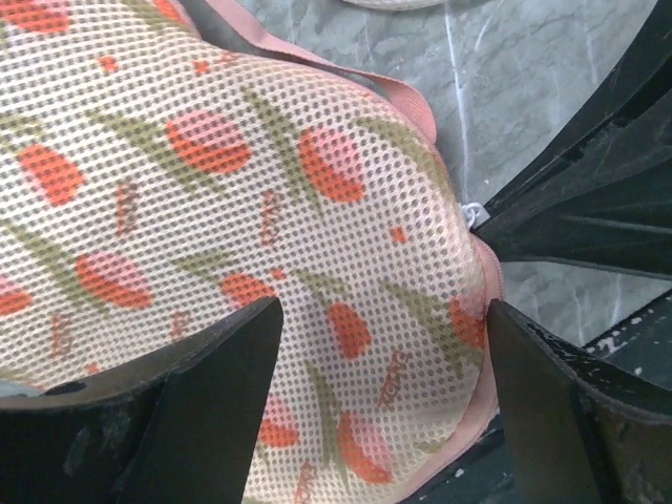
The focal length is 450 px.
<question>After a pan to centre the bag @ (x=197, y=179) that stops halfway, on which side of centre does the bag @ (x=197, y=179) remain, right or left?</question>
<answer>left</answer>
<question>A hand reaching in from which edge of the photo is more likely to knock the bag @ (x=197, y=179), left or right?</question>
<answer>left</answer>
